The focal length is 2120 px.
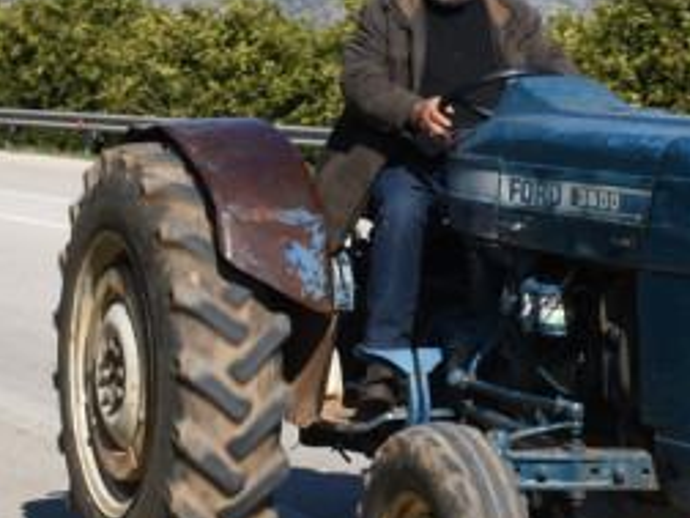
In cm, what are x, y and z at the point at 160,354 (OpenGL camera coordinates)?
(-54, -28, -636)

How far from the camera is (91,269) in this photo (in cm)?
713

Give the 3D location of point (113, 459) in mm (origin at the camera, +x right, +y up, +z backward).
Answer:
(-727, -632, -6836)

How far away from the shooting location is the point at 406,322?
20.5 ft

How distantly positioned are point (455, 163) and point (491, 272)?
0.33 metres

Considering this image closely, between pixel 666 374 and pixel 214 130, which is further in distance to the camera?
pixel 214 130

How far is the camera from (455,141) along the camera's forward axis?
6135mm

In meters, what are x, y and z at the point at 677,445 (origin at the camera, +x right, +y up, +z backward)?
(0.80, -0.45, -5.08)

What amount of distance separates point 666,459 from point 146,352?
2.04m

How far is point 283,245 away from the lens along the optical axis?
20.5 ft

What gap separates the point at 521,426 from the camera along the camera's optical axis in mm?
5613

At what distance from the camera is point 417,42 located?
256 inches

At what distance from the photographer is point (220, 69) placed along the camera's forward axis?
33.9 meters

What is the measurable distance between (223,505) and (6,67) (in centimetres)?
3496

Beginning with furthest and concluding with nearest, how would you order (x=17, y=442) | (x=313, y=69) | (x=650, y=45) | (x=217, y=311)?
(x=313, y=69), (x=650, y=45), (x=17, y=442), (x=217, y=311)

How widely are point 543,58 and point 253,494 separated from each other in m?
1.64

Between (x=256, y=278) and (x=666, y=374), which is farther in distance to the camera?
(x=256, y=278)

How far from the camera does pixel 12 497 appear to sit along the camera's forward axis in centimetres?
804

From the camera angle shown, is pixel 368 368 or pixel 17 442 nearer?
pixel 368 368

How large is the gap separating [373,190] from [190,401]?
87cm

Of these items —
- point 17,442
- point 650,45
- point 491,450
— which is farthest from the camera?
point 650,45

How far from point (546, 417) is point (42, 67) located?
34.4 m

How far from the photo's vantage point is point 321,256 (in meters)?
6.29
